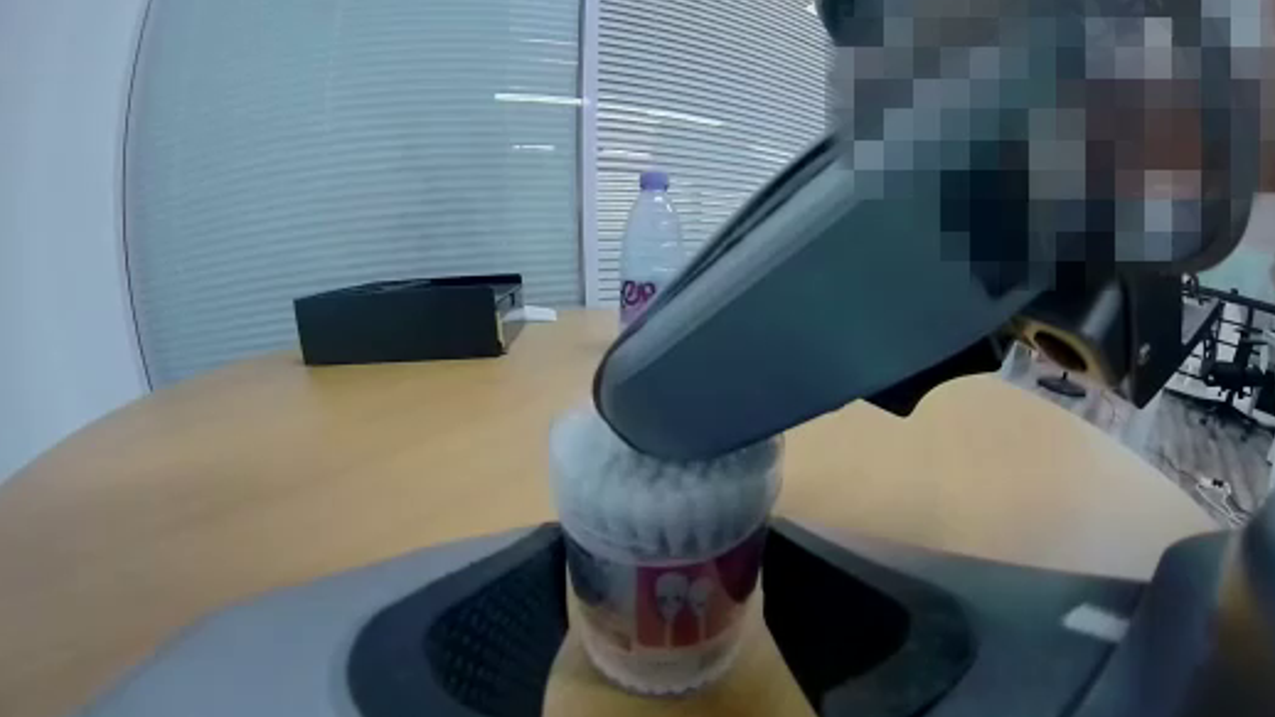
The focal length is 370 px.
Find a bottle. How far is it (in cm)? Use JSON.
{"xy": [653, 237], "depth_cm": 36.8}
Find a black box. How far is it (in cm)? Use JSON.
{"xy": [390, 321], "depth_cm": 36.1}
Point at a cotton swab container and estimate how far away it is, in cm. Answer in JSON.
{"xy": [663, 540], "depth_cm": 6.4}
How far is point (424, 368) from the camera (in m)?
0.358
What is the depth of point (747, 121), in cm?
90.8
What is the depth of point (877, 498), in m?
0.169
